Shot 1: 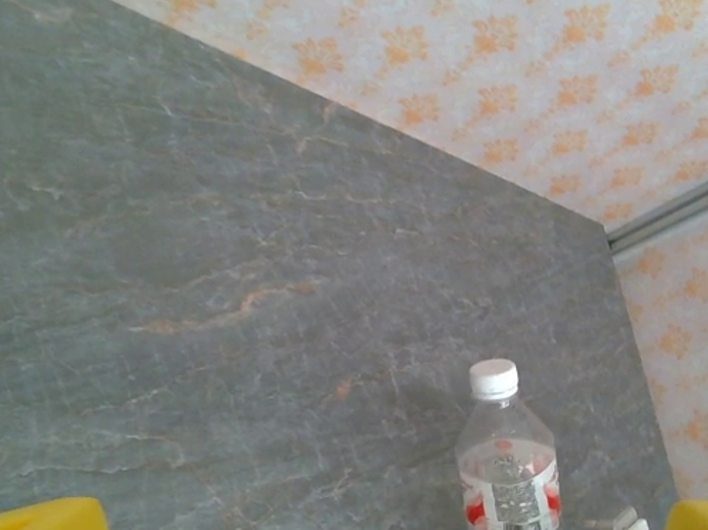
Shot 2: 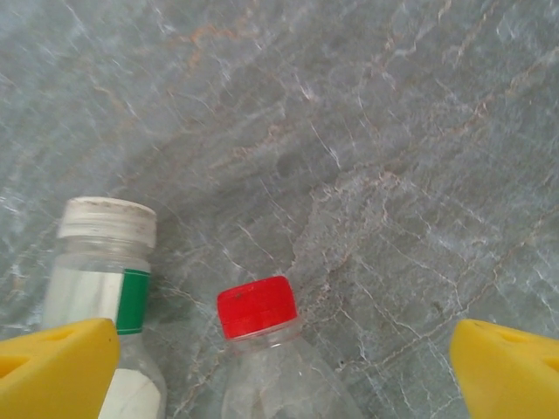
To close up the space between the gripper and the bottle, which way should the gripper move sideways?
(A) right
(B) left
(B)
